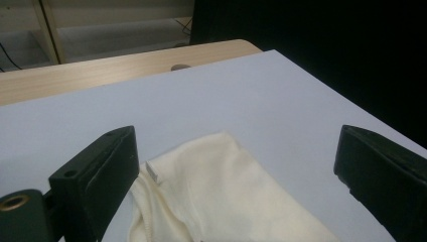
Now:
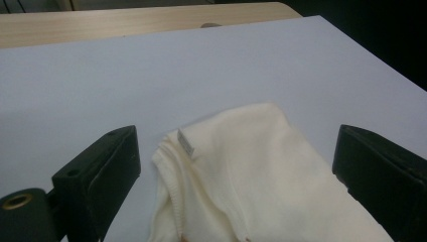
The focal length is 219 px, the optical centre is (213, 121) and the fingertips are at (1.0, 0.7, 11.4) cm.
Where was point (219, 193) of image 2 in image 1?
[180, 208]
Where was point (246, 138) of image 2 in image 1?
[203, 163]
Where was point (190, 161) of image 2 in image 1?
[156, 185]
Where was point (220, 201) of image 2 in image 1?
[180, 214]
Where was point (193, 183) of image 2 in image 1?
[159, 202]
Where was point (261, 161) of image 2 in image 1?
[216, 180]
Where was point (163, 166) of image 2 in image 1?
[136, 191]
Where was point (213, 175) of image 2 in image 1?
[175, 195]
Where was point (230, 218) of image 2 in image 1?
[188, 227]
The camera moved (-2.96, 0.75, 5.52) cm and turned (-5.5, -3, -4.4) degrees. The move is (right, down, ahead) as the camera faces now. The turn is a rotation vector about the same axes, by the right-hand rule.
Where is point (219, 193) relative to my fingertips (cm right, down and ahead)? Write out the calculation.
Match in image 1: (180, 208)
Lens distortion: small
With the camera's turn undone = (180, 208) rotated by (5.5, 3, 4.4) degrees = (187, 182)
Parallax in x = 187 - 219 = -32 px
Pixels from centre = 187 - 213 = -26 px
Depth = (focal length * move right - pixels from centre * move ahead) / parallax = (219 * (-2.96) - (-26) * 5.52) / (-32) = (-648.24 - (-143.52)) / (-32) = -504.72 / (-32) = 15.8 cm
Right of the camera = (x - centre x) * depth / focal length = (219 - 213) * 15.8 / 219 = 0.4 cm
Down from the camera = (y - centre y) * depth / focal length = (193 - 121) * 15.8 / 219 = 5.2 cm
Offset = (right, down, depth) - fingertips = (0.4, 5.2, 15.8) - (1.0, 0.7, 11.4) = (-0.6, 4.5, 4.4) cm
Is that point where the fingertips would close? no
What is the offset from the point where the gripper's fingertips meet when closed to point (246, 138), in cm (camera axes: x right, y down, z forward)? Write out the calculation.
Match in image 1: (203, 163)
Lens distortion: small
With the camera's turn undone = (203, 163) rotated by (5.5, 3, 4.4) degrees = (212, 141)
Parallax in x = 212 - 246 = -34 px
Pixels from centre = 212 - 213 = -1 px
Depth = (focal length * move right - pixels from centre * move ahead) / parallax = (219 * (-2.96) - (-1) * 5.52) / (-34) = (-648.24 - (-5.52)) / (-34) = -642.72 / (-34) = 18.9 cm
Right of the camera = (x - centre x) * depth / focal length = (246 - 213) * 18.9 / 219 = 2.8 cm
Down from the camera = (y - centre y) * depth / focal length = (138 - 121) * 18.9 / 219 = 1.5 cm
Offset = (right, down, depth) - fingertips = (2.8, 1.5, 18.9) - (1.0, 0.7, 11.4) = (1.8, 0.8, 7.5) cm
Is that point where the fingertips would close? no
